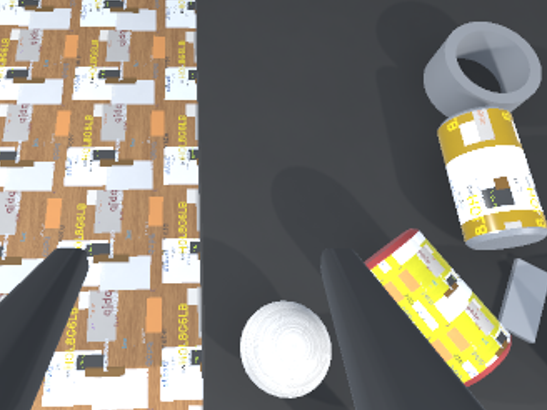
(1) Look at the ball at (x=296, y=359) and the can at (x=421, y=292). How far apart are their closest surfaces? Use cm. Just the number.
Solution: 4.1
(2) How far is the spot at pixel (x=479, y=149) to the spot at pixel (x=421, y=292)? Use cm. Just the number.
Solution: 15.2
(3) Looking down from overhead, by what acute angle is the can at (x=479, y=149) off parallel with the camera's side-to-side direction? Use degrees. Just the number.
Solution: 85
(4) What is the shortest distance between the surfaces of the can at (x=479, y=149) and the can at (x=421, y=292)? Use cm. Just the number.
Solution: 4.1
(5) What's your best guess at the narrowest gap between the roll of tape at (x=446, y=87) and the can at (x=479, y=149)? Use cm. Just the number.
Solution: 1.1
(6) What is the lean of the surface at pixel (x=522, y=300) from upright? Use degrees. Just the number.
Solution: 90
